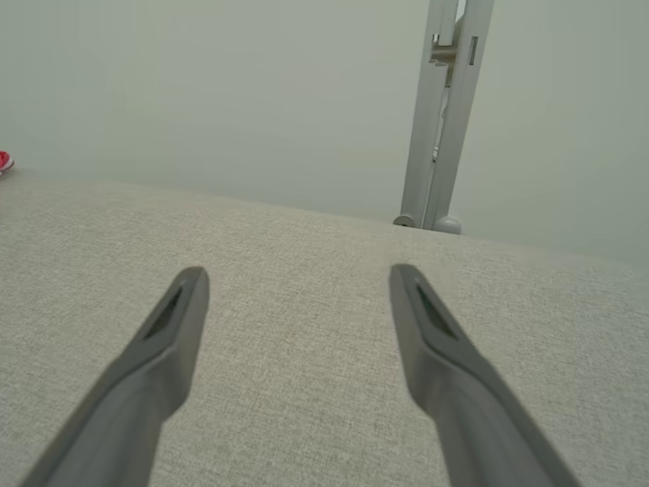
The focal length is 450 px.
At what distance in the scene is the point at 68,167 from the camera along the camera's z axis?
87.8cm

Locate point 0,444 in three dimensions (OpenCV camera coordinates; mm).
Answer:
(-162, 101, 208)

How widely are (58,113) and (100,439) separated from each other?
3.094ft

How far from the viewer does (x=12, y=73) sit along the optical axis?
2.650ft

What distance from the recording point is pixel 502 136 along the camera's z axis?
655mm

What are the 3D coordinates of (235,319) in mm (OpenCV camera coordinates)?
(-58, 50, 292)

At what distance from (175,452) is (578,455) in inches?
7.69

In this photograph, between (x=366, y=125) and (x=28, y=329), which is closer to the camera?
(x=28, y=329)

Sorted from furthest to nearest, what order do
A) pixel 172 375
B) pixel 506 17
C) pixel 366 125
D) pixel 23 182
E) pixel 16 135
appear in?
pixel 16 135 > pixel 366 125 > pixel 506 17 > pixel 23 182 > pixel 172 375

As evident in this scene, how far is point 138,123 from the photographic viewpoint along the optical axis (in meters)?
0.789

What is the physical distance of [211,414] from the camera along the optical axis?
22.9 cm

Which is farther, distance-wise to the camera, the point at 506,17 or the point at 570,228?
the point at 570,228

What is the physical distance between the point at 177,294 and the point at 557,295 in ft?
1.069

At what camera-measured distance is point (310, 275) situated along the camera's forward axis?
13.52 inches

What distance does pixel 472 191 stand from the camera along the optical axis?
706 millimetres

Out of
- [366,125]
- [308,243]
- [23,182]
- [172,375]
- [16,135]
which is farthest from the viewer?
[16,135]

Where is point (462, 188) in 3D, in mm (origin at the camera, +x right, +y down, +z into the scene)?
(208, -84, 708)

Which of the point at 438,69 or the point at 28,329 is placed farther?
the point at 438,69

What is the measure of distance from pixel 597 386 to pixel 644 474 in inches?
2.09

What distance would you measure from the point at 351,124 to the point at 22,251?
487 millimetres

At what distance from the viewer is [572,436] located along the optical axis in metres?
0.237

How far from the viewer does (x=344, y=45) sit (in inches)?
25.23

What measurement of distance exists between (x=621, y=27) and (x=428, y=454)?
0.577m
